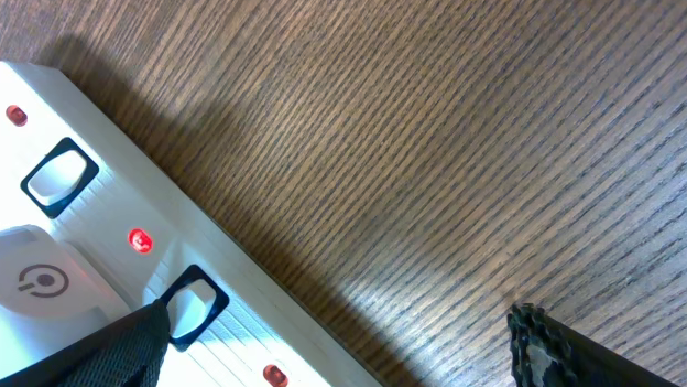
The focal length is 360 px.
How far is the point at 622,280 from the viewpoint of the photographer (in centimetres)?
9.0

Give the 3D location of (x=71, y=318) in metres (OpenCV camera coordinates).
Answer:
(-0.060, 0.027, 0.078)

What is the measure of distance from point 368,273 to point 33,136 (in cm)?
10.7

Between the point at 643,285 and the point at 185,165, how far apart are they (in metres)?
0.134

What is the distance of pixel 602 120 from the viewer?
0.086 metres

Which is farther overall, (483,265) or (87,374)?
(483,265)

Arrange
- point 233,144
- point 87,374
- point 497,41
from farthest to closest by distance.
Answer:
point 233,144 > point 497,41 > point 87,374

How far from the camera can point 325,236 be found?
10.9 cm

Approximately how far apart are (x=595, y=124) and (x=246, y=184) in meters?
0.097

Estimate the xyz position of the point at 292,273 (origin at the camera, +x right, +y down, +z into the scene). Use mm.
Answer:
(-16, 26, 114)

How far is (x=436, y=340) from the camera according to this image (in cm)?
10.5

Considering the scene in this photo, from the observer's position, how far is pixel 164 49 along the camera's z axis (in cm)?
11.2

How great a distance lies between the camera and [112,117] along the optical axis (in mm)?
120

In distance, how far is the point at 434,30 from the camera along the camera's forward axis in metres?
0.091

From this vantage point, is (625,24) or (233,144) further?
(233,144)

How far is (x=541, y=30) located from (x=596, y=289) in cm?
6.7

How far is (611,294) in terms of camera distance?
3.59 inches
